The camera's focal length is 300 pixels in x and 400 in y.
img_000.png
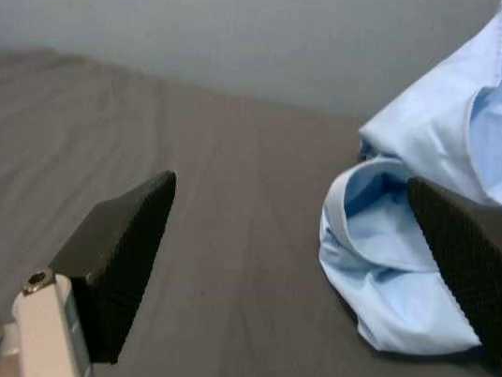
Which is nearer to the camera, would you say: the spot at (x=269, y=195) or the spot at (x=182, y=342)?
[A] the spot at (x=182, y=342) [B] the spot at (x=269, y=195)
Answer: A
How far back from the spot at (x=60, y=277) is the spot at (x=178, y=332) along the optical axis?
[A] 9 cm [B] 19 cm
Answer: B
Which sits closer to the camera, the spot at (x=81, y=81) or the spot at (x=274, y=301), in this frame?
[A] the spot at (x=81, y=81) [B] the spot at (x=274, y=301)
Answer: B
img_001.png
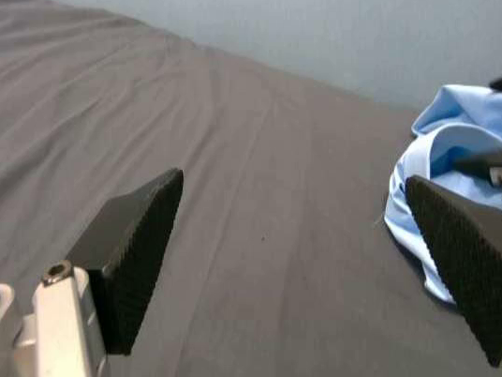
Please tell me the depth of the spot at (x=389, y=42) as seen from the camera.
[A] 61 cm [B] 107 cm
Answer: A
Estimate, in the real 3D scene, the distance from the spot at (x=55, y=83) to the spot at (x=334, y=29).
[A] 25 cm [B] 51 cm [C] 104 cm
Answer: B
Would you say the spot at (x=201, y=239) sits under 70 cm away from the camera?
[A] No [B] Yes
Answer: B
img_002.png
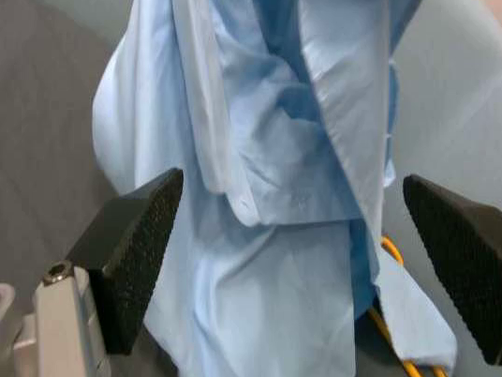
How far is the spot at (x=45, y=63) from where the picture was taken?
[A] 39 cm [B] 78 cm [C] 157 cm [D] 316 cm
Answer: A
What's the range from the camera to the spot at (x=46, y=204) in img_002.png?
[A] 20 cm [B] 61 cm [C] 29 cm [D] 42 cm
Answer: C
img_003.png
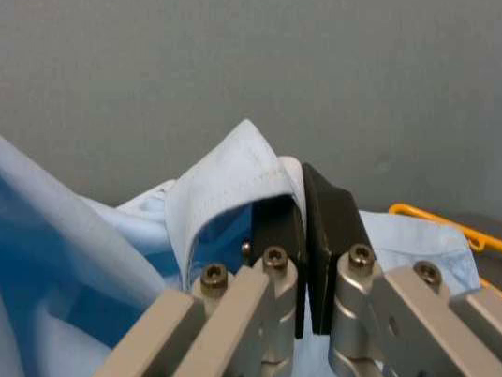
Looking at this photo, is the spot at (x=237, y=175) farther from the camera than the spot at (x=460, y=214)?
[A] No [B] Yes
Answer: A
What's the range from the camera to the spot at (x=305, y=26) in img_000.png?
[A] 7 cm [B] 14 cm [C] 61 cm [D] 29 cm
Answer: C
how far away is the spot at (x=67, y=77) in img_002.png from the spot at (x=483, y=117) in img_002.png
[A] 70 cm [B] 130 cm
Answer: A
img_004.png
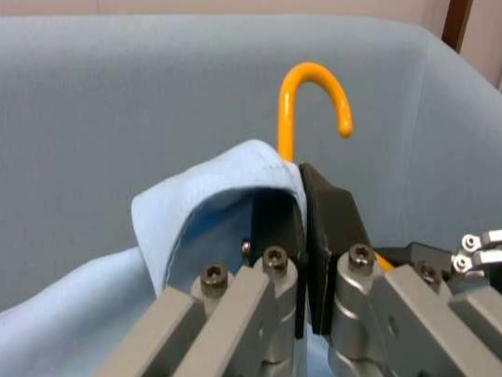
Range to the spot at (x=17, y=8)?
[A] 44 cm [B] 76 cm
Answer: A
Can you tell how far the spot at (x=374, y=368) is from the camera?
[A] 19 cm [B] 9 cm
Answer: B
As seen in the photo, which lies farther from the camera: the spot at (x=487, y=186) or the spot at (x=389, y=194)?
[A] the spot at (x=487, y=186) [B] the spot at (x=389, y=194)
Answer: B
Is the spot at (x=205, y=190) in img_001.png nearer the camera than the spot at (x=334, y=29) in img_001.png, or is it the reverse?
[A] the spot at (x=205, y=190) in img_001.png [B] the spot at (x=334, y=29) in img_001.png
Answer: A
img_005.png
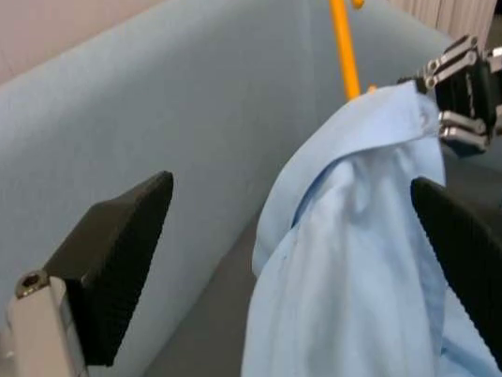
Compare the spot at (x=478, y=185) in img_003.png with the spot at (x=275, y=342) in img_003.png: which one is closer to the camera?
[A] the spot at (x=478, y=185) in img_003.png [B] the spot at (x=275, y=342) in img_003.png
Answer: B
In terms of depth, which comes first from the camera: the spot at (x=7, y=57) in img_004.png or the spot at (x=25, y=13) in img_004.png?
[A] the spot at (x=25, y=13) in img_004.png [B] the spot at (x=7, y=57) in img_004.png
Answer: B
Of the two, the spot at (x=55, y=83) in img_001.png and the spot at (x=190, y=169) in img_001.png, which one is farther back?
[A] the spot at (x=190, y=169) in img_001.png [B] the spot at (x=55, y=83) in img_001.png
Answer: B
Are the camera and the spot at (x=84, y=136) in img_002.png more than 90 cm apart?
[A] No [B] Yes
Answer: A
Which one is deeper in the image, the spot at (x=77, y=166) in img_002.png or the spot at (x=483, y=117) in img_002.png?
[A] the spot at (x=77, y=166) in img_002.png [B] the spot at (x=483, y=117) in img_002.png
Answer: B
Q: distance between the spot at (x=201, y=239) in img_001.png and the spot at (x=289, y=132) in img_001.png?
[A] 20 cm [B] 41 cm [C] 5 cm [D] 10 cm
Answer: A
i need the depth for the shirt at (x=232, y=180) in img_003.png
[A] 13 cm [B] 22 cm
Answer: A
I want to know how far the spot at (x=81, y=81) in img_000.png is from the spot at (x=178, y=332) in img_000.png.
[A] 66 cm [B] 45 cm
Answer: B
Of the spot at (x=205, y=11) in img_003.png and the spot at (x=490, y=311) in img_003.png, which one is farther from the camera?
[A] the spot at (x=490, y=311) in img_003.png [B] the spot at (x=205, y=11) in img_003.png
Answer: B
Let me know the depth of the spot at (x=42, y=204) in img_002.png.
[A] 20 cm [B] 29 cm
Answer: B
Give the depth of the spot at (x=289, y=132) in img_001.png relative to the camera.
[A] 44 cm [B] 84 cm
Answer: A
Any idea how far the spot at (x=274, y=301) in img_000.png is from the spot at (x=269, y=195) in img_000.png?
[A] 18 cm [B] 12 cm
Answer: B
